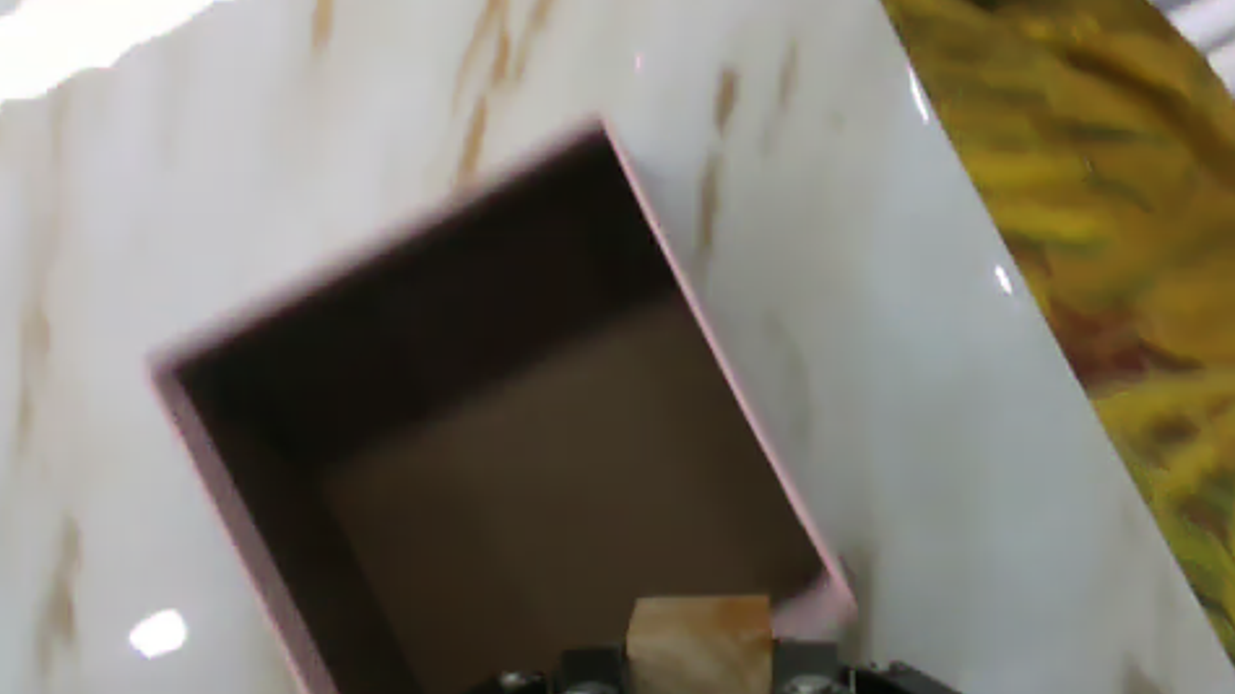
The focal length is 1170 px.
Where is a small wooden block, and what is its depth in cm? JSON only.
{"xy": [698, 638], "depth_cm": 14.7}
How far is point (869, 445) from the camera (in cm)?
38.4
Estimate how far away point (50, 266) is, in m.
0.40
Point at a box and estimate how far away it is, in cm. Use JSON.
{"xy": [471, 437], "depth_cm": 38.7}
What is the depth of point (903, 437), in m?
0.38
